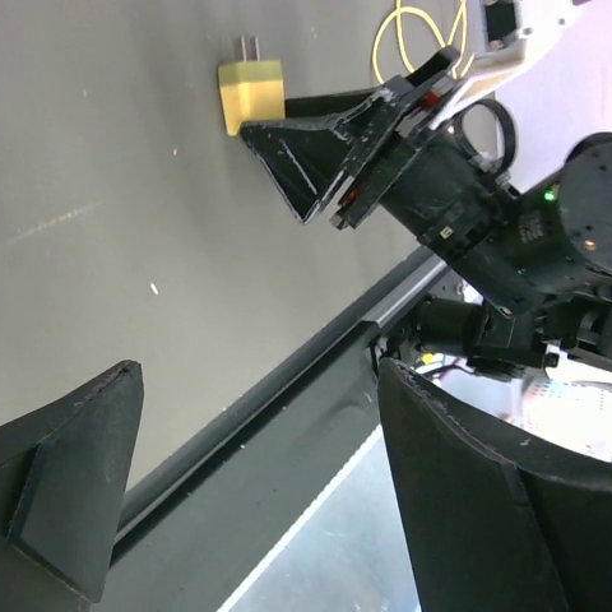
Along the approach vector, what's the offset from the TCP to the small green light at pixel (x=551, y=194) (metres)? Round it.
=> 0.10
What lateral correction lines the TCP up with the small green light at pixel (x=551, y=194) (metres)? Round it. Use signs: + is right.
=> 0.13
